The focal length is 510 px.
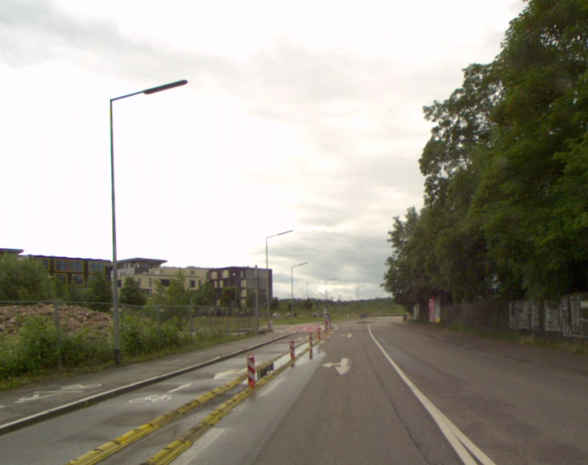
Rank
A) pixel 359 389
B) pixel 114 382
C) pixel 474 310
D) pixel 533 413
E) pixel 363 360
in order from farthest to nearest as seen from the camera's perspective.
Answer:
pixel 474 310
pixel 363 360
pixel 114 382
pixel 359 389
pixel 533 413

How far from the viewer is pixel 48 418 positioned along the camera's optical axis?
8.95m

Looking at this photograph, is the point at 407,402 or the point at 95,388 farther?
the point at 95,388

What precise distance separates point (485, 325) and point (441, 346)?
722 centimetres

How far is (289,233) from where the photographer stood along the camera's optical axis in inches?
1789

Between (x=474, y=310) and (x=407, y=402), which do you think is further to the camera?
(x=474, y=310)

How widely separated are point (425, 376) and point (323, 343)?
15.4 metres

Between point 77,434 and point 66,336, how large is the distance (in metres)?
7.47

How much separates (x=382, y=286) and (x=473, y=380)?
4600 cm

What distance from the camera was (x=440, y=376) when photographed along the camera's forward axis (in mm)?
12616

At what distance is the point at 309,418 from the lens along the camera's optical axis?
8.03 m

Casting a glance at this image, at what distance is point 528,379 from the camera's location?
11.6 m

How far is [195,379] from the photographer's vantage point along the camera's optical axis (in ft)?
46.7

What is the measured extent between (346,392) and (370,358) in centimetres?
808

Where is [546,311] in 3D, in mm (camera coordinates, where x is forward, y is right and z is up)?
(19037, 10333, -3117)

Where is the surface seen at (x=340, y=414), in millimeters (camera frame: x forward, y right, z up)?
(8221, 822, -3080)

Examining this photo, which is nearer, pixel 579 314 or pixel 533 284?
pixel 579 314

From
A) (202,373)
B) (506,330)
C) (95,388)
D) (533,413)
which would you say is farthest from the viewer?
(506,330)

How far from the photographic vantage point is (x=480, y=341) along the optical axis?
23.6 meters

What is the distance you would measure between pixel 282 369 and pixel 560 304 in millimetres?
10910

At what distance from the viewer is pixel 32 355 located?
43.3 feet

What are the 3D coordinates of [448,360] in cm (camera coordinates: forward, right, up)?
(1664, 545, -444)

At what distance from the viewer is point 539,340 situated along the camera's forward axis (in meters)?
19.1
